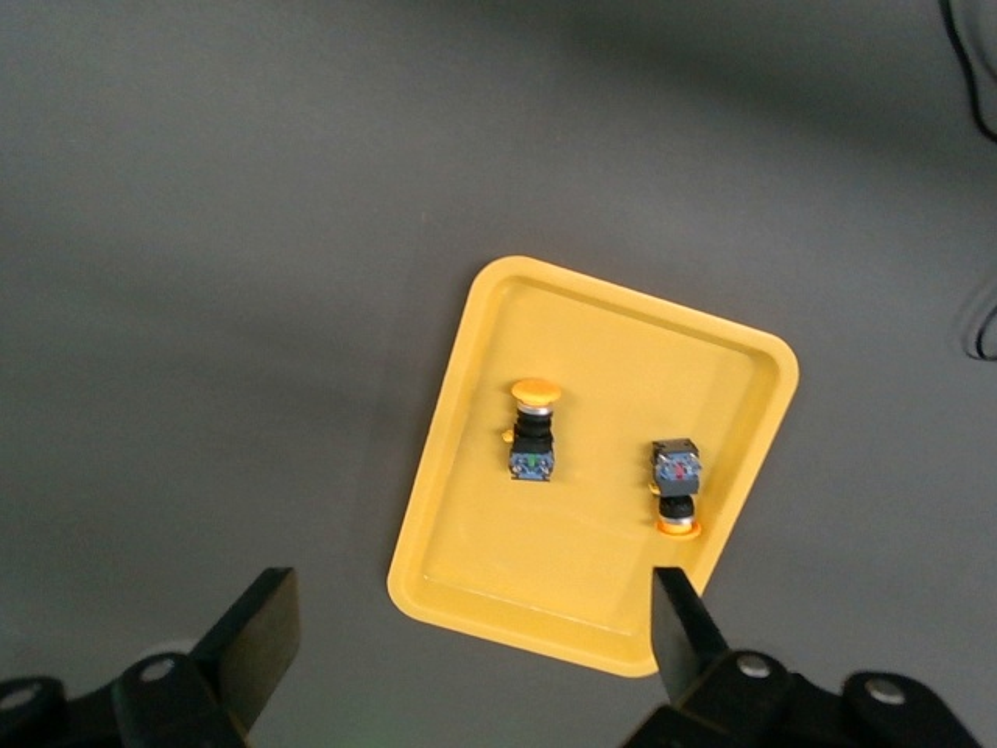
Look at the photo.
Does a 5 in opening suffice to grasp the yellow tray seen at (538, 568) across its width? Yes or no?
no

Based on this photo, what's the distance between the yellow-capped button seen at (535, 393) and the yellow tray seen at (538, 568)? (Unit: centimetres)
17.9 cm

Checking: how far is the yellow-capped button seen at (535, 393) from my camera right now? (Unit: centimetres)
47.3 cm

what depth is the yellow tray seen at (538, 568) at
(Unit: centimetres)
55.0 cm

